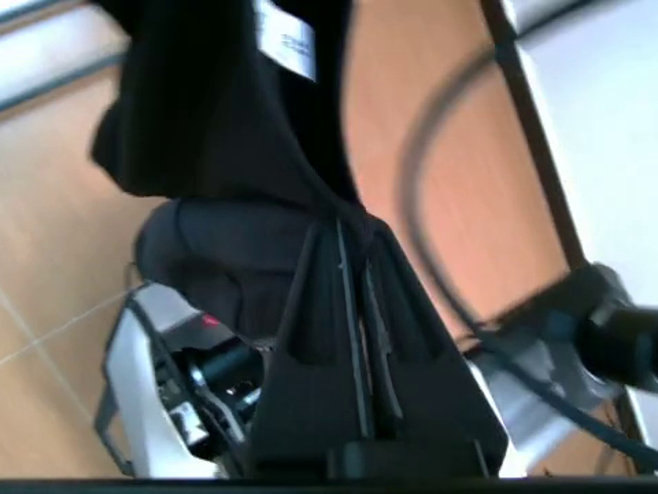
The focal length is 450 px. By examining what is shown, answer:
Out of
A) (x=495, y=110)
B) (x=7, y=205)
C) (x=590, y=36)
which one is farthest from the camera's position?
(x=495, y=110)

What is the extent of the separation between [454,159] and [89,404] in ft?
4.21

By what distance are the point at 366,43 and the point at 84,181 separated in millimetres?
887

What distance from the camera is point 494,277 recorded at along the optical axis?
5.237ft

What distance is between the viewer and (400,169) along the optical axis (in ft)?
4.67

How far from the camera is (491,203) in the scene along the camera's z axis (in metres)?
1.58

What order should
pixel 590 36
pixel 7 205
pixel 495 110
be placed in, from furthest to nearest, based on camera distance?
pixel 495 110
pixel 590 36
pixel 7 205

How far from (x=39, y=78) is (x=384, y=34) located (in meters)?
0.95

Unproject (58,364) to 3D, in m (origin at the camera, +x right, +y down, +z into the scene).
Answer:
(-0.642, 0.277, 1.030)

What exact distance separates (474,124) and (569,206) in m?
0.47

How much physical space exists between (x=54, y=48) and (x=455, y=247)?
126.6cm

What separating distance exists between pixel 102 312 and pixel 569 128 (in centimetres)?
152.5

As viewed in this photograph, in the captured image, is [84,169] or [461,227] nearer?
[84,169]

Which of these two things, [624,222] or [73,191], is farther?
[624,222]

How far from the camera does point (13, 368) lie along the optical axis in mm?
994

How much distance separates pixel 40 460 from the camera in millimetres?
1017

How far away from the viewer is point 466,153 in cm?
152.8

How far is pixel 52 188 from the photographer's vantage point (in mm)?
1022

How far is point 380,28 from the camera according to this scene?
1364 millimetres

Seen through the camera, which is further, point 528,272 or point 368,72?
point 528,272

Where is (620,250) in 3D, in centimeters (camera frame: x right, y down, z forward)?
(100.9, 1.2, 157.9)

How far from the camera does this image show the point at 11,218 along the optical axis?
38.94 inches

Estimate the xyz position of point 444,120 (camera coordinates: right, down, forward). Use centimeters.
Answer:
(37.7, -41.8, 148.5)
